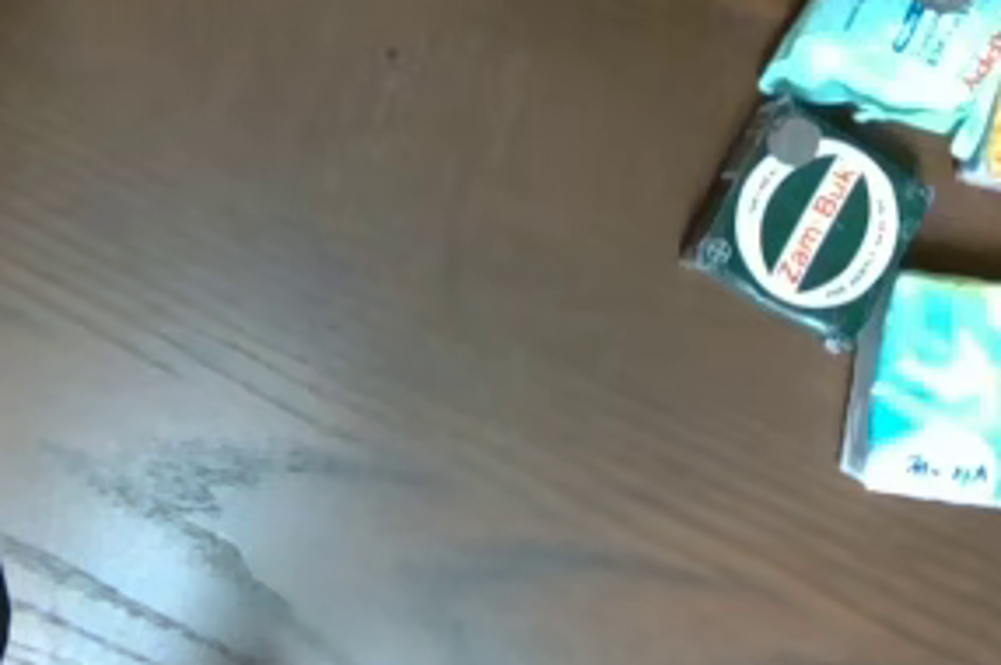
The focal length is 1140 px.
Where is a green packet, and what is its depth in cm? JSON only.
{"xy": [806, 222], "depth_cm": 37.7}
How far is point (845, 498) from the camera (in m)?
0.40
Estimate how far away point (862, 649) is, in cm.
40.3
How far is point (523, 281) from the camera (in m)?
0.39
